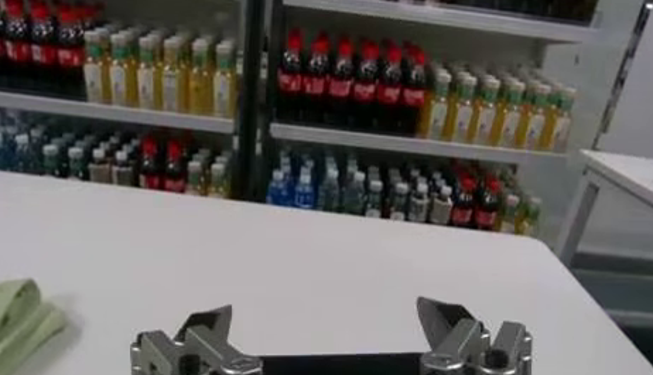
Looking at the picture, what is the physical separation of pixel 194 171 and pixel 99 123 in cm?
43.4

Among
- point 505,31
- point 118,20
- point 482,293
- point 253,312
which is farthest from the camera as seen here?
point 118,20

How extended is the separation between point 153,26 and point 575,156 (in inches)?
53.23

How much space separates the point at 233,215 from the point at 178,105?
0.828m

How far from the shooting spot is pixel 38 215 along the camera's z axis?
54.9cm

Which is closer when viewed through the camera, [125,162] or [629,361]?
[629,361]

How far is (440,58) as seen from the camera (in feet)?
5.331

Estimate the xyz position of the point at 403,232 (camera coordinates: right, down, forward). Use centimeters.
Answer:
(10.6, 6.3, 64.1)

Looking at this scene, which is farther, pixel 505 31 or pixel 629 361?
pixel 505 31

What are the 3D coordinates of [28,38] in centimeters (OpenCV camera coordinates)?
(-81.8, -40.7, 126.2)

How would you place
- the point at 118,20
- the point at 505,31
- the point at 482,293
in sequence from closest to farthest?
the point at 482,293 < the point at 505,31 < the point at 118,20

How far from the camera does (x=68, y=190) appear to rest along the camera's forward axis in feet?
2.040

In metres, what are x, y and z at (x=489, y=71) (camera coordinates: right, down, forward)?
(0.526, -0.372, 1.520)

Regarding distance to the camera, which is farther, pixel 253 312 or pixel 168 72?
pixel 168 72

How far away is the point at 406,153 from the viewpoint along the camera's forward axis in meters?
1.630

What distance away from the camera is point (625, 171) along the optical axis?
1081 mm

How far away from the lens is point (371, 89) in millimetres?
1339

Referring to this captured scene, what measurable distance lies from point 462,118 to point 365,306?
1011 mm

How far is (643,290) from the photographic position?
7.091ft

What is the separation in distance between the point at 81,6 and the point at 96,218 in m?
1.097

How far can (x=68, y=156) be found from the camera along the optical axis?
4.561 feet

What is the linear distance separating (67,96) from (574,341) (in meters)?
1.369

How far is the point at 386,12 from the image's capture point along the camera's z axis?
1264 mm
